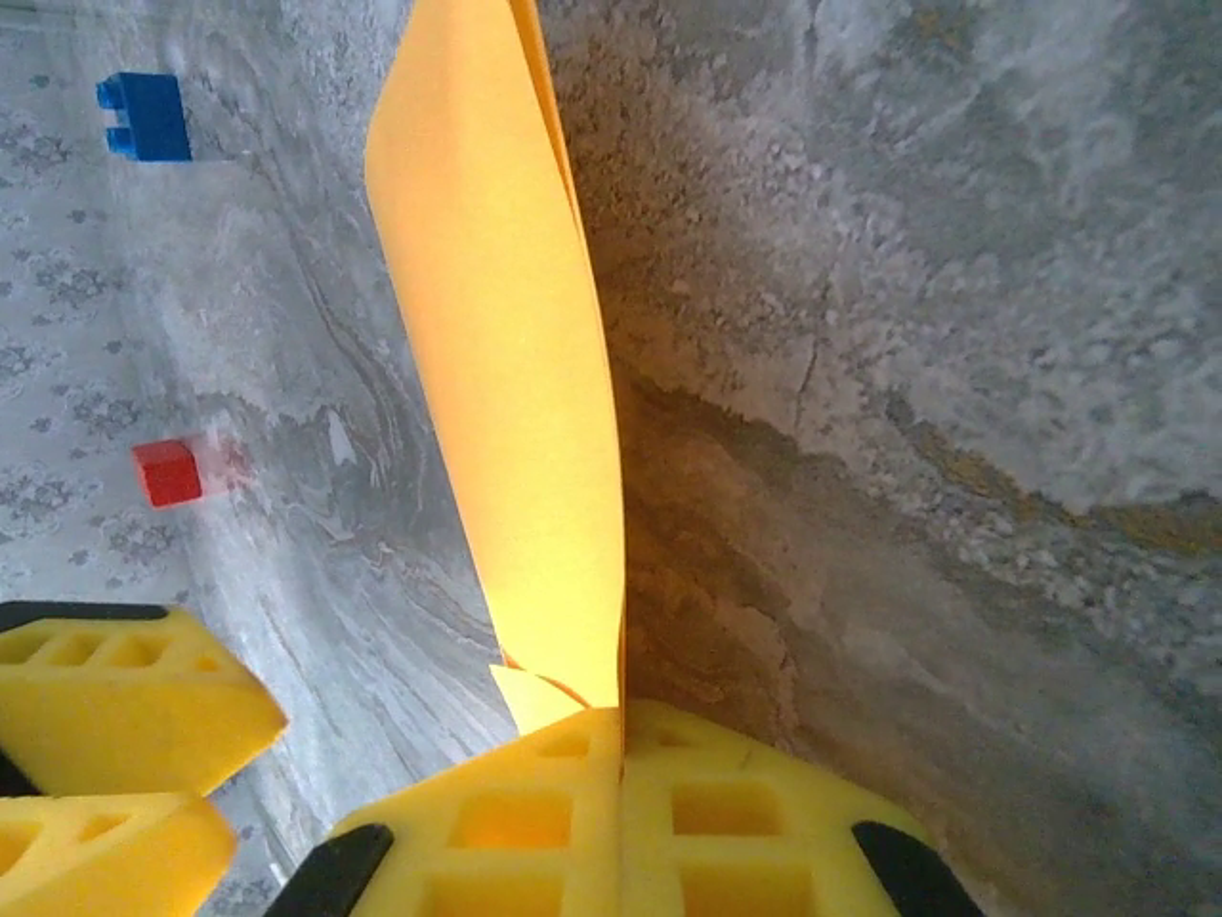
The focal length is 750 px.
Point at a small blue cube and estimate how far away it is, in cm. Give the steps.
Position in the image: (146, 100)
Edges: (117, 124), (181, 112)
Span in pixels = √((181 - 117)² + (124 - 112)²) = 65 px
Physical span ≈ 2.6 cm
Depth = focal length × physical span / span in pixels = 750 × 2.6 / 65 = 30.0 cm
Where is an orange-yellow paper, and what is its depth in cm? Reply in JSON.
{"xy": [472, 201], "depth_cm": 12.7}
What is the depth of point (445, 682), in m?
0.204
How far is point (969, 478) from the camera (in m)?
0.072
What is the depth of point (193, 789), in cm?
15.6
